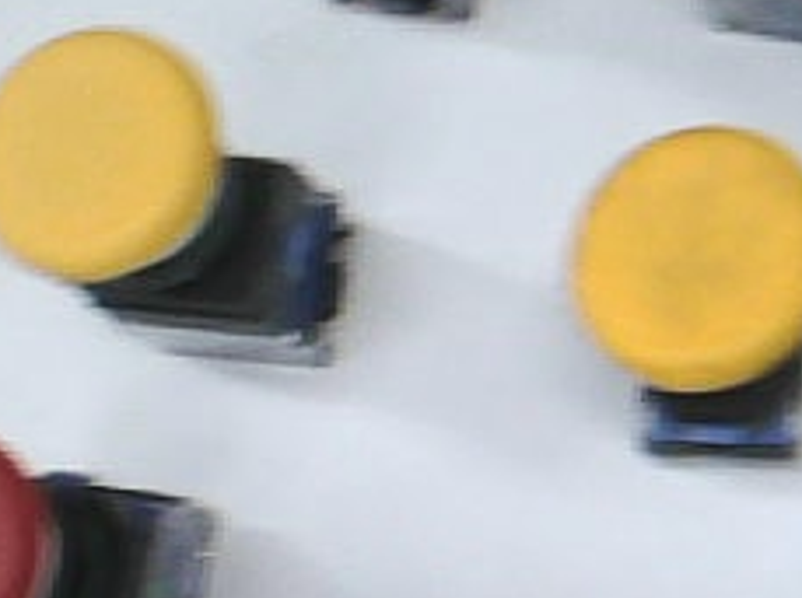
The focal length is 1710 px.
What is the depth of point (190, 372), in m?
0.326
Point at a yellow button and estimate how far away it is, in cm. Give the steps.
Position in the image: (96, 141)
Edges: (56, 39), (133, 268)
Span in the image = sqrt((133 - 56)^2 + (268 - 39)^2) = 242 px
True span ≈ 3.7 cm
Distance from the camera = focal length * true span / span in the image = 1710 * 3.7 / 242 = 26.1 cm
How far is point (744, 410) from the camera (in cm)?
27.7
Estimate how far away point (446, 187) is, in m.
0.326
